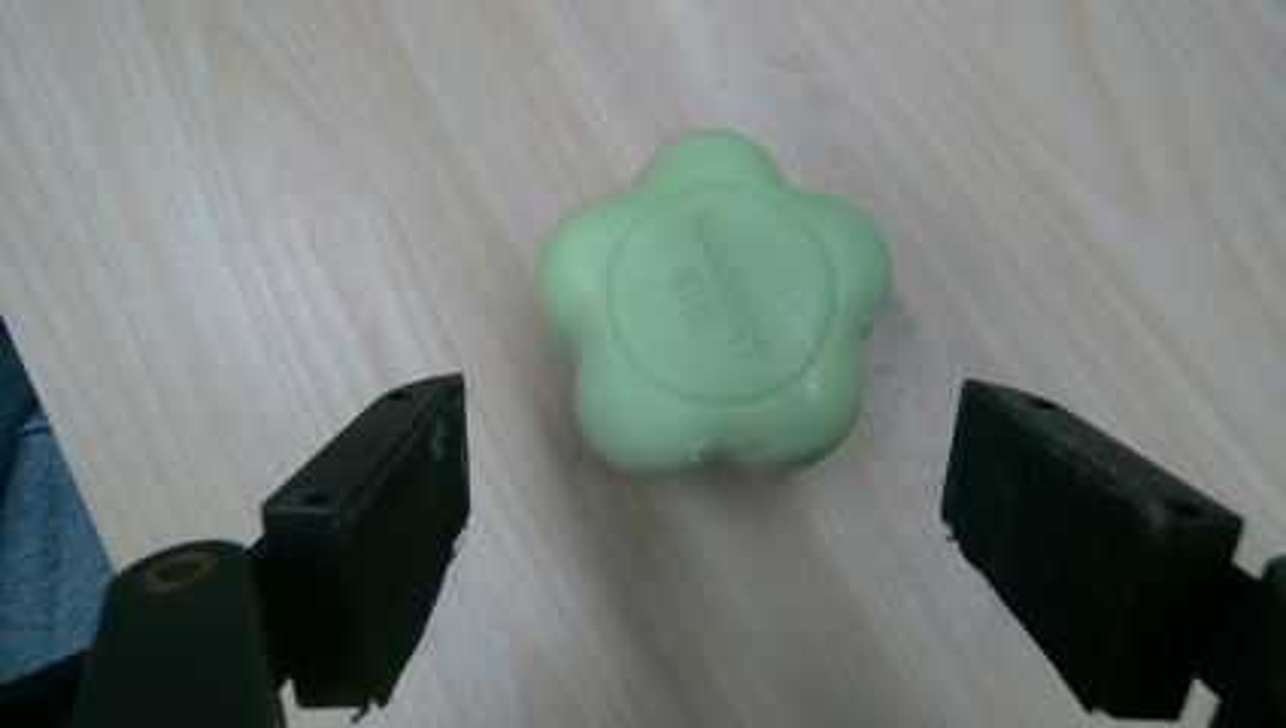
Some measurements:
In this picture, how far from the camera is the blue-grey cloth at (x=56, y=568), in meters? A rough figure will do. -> 0.21 meters
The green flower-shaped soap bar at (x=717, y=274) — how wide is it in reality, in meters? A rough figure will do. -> 0.06 meters
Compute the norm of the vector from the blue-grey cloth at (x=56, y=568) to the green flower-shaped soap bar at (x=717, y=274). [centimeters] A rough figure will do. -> 24 centimeters
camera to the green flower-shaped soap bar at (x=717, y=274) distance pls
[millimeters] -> 111 millimeters
